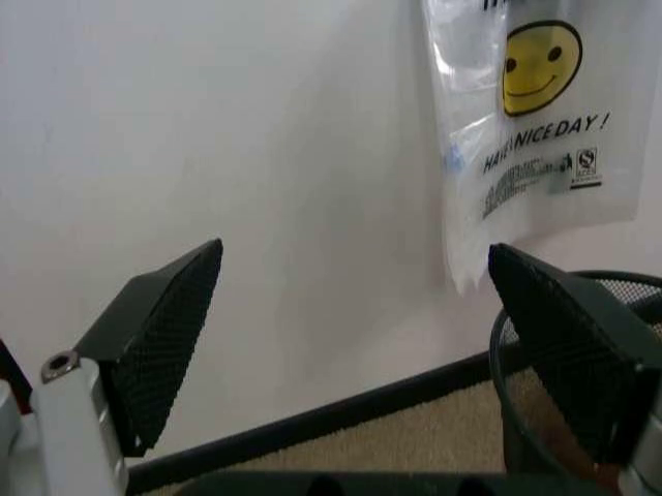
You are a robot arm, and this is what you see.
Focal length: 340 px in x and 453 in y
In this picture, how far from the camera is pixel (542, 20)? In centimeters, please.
42.1 cm

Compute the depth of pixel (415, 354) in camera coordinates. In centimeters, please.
60.6 cm

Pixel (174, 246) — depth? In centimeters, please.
48.6 cm

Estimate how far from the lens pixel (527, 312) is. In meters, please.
0.102 m

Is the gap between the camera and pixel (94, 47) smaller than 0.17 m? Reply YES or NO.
NO

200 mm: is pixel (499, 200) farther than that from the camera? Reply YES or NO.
YES

